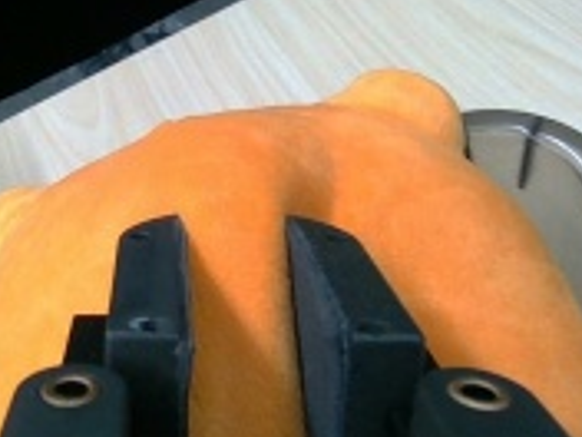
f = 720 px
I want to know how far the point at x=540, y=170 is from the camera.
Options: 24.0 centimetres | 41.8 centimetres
24.0 centimetres
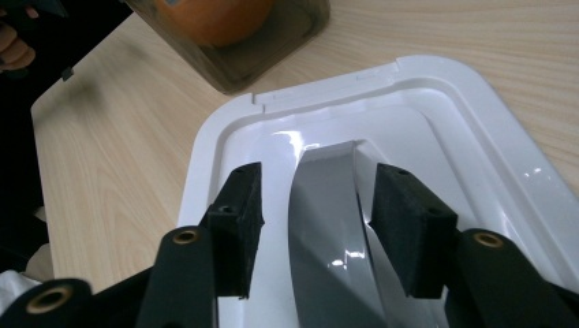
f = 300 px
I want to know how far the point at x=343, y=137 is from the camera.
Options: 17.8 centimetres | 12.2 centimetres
17.8 centimetres
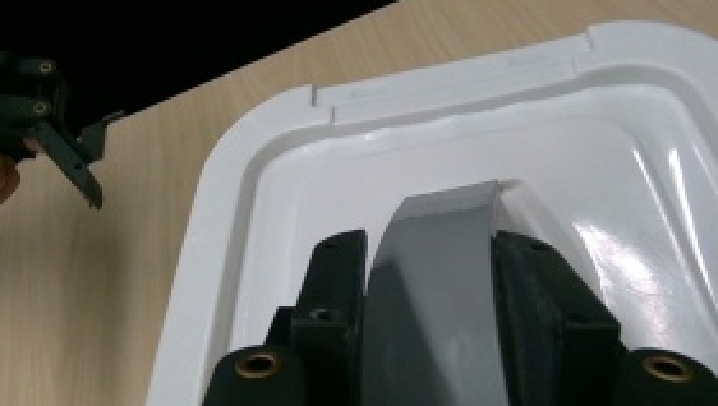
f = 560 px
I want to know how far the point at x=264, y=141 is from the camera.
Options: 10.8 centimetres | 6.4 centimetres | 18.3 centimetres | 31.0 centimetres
18.3 centimetres
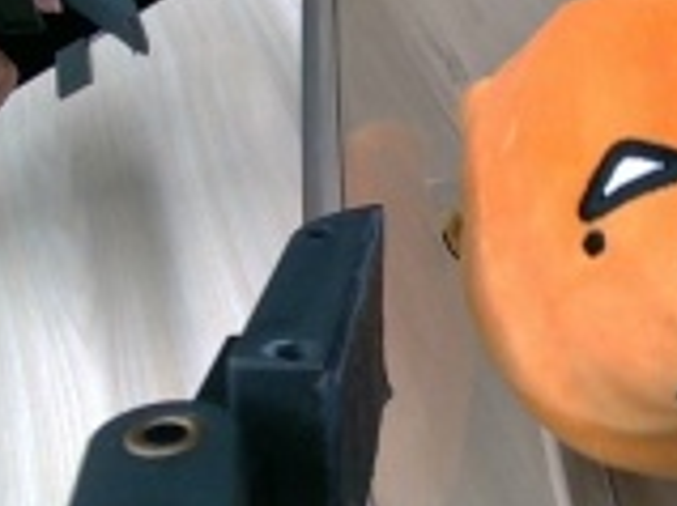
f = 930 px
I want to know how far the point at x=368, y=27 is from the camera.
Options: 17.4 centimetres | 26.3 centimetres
26.3 centimetres
